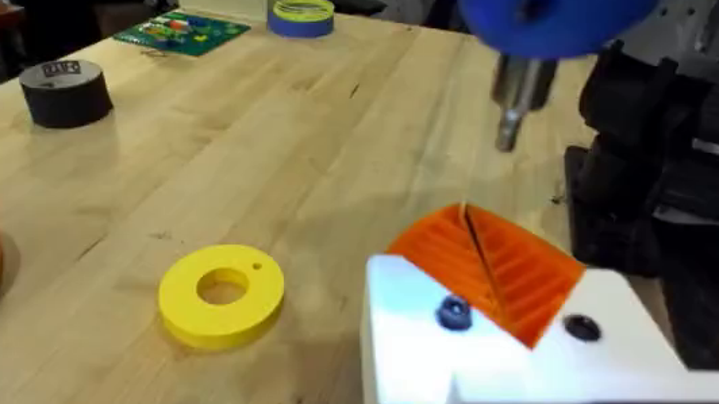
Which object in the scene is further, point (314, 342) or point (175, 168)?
point (175, 168)

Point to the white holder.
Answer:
(410, 351)

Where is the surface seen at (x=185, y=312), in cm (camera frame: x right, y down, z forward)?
(-11.8, 7.5, 33.3)

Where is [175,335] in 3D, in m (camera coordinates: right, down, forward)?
(-0.126, 0.092, 0.335)

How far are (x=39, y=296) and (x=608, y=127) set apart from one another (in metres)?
0.46

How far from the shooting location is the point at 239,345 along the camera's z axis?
1.092ft

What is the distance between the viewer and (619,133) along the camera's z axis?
1.336ft

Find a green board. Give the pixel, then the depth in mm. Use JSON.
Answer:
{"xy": [180, 30], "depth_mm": 815}

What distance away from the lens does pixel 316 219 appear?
0.45 metres

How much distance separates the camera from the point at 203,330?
0.32 m

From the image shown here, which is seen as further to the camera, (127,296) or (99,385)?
(127,296)

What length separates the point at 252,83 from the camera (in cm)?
68.4

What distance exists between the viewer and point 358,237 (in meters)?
0.43

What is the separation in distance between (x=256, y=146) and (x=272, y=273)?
218 mm

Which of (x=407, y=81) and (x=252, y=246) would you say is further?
(x=407, y=81)

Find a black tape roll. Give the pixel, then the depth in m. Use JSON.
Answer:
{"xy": [65, 91], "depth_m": 0.526}

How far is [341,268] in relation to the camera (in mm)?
402

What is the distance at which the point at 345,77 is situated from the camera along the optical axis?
2.363 feet

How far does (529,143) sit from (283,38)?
1.518 ft
